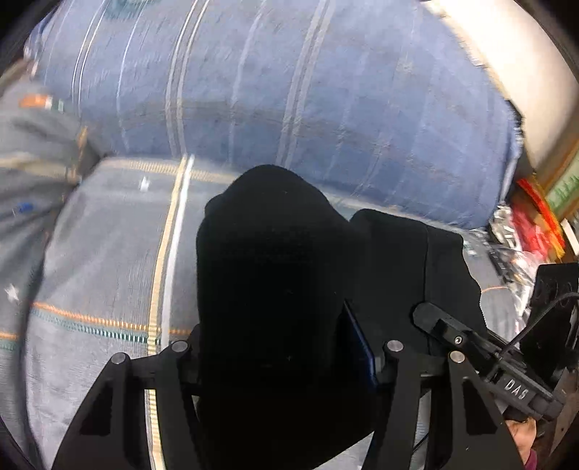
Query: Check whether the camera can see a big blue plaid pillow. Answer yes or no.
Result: Yes.
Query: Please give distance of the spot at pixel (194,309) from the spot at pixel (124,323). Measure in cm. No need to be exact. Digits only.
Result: 6
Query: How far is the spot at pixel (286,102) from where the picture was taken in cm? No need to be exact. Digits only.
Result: 25
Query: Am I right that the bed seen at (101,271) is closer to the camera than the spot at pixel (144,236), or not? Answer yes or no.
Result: Yes.
